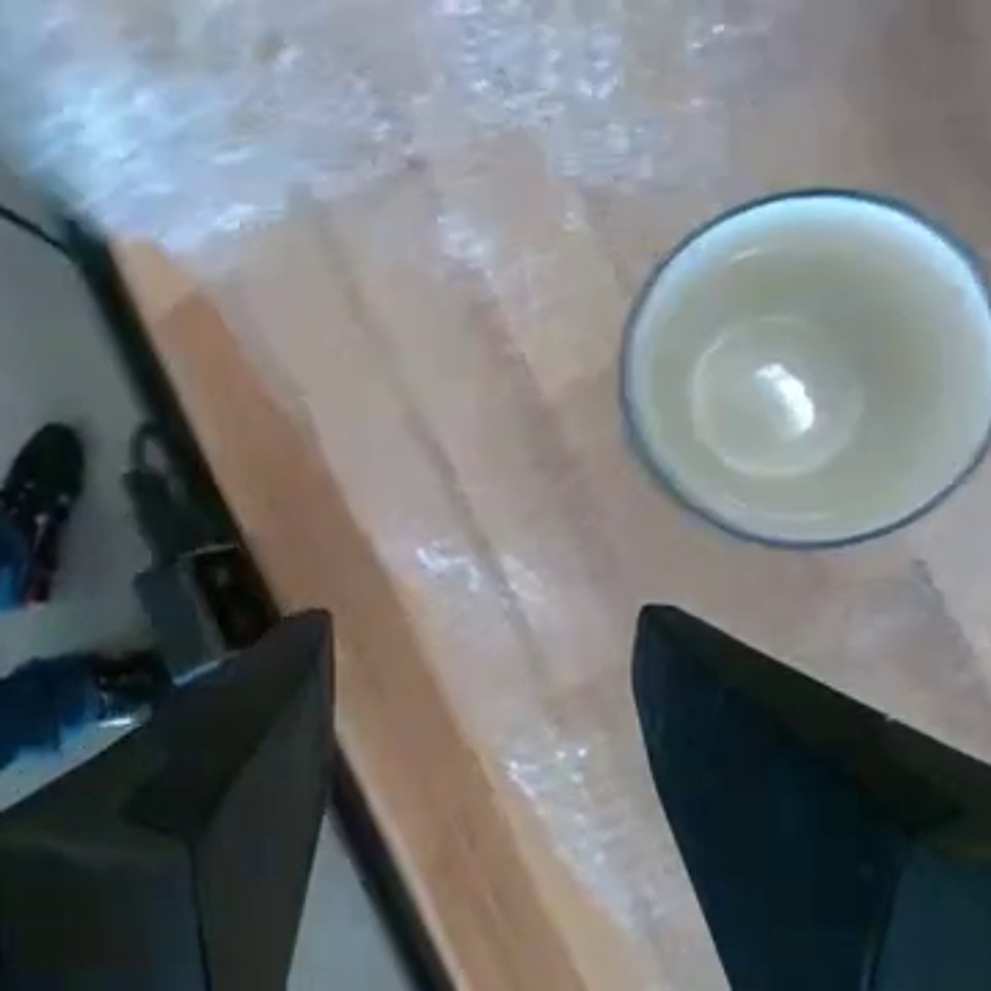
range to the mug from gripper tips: 9.6 inches
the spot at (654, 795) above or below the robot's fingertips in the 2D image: below
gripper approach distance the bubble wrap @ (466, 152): 10.6 inches
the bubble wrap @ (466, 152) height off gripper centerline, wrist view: 2.4 inches up
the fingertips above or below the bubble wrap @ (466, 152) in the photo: below
